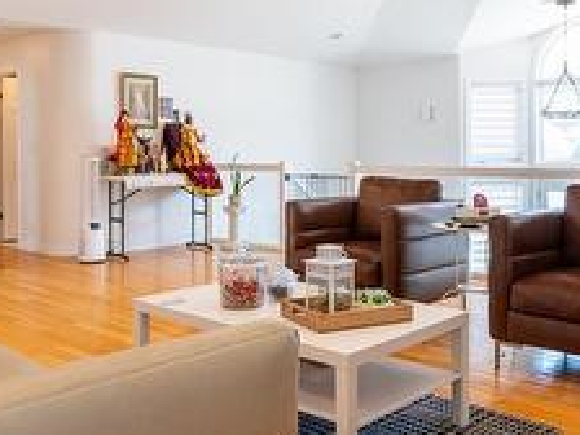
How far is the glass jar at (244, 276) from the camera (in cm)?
260.4
